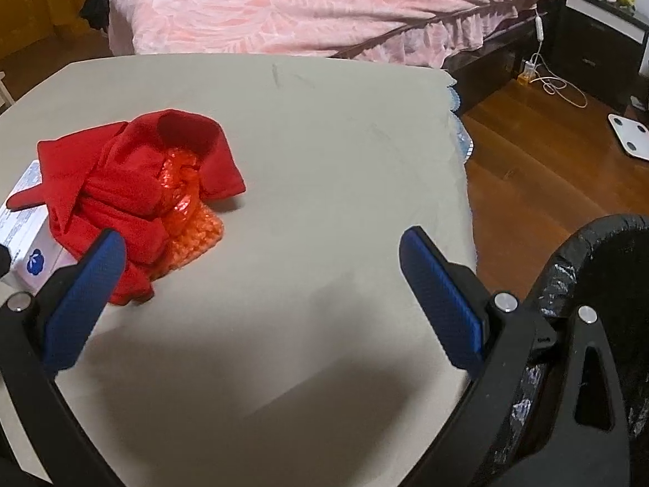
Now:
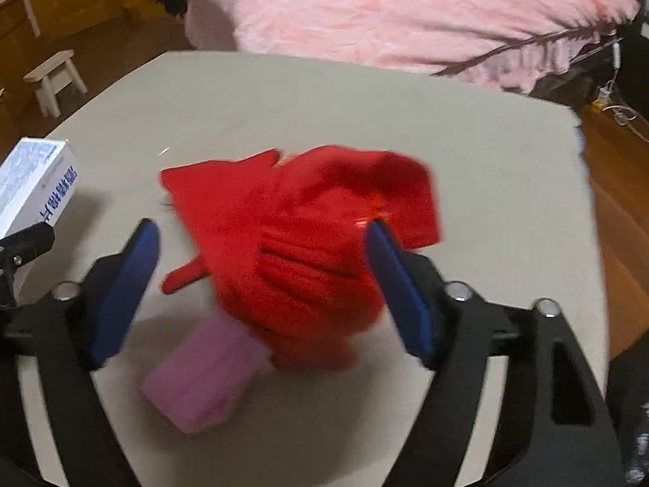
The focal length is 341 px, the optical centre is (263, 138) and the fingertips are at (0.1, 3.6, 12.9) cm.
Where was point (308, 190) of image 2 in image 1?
[121, 149]
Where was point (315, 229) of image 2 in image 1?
[120, 177]
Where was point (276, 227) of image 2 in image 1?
[97, 178]
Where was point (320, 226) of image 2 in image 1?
[123, 175]
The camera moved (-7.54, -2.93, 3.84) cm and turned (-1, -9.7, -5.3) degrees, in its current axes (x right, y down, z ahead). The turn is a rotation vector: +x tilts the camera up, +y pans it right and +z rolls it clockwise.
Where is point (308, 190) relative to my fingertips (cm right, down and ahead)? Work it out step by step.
Match in image 1: (121, 149)
Lens distortion: too large to triangulate
Depth: about 17.0 cm
Right of the camera = (x - centre x) * depth / focal length = (308 - 263) * 17.0 / 341 = 2.2 cm
Down from the camera = (y - centre y) * depth / focal length = (190 - 138) * 17.0 / 341 = 2.6 cm
Offset = (right, down, depth) - fingertips = (2.2, 2.6, 17.0) - (0.1, 3.6, 12.9) = (2.1, -1.0, 4.1) cm
If I closed now, would that point be between the fingertips? no
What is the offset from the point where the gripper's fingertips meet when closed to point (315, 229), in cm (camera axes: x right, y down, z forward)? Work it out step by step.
Match in image 1: (120, 177)
Lens distortion: too large to triangulate
Depth: about 15.3 cm
Right of the camera = (x - centre x) * depth / focal length = (315 - 263) * 15.3 / 341 = 2.3 cm
Down from the camera = (y - centre y) * depth / focal length = (229 - 138) * 15.3 / 341 = 4.1 cm
Offset = (right, down, depth) - fingertips = (2.3, 4.1, 15.3) - (0.1, 3.6, 12.9) = (2.2, 0.5, 2.4) cm
If I closed now, would that point be between the fingertips? no
